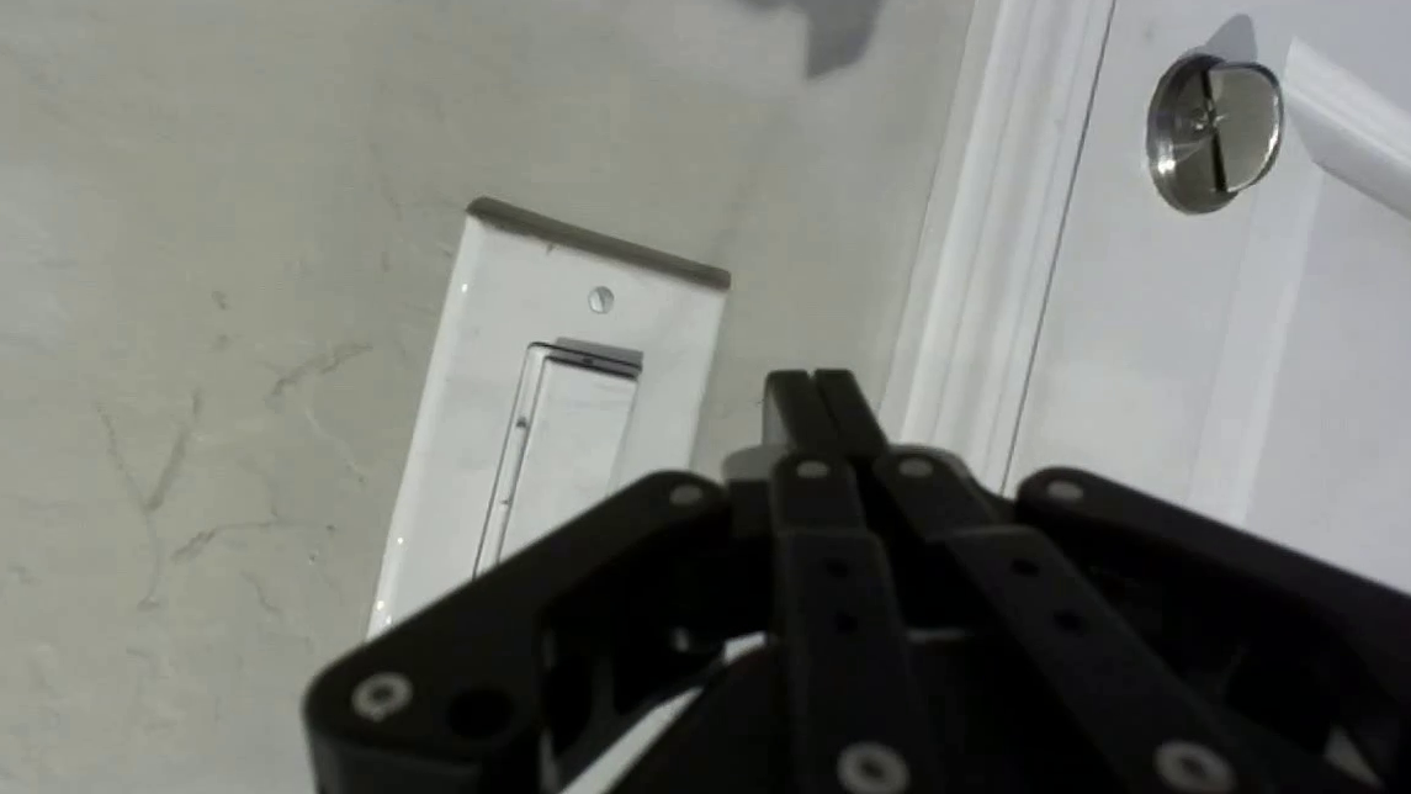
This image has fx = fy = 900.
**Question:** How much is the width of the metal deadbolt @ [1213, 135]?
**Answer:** Best guess: 5.7 centimeters.

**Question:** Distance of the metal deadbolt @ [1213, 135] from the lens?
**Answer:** It's 36.2 centimeters away.

